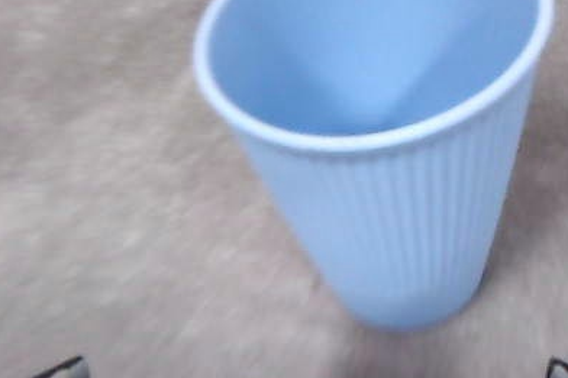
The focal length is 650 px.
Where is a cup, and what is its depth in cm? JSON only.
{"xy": [364, 55], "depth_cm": 19.2}
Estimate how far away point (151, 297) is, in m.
0.249
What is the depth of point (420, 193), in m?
0.141
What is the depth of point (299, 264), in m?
0.246
